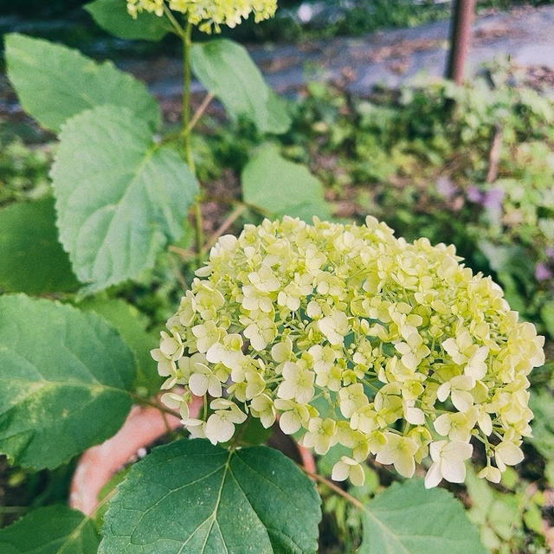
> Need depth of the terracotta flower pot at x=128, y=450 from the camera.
64.0 centimetres
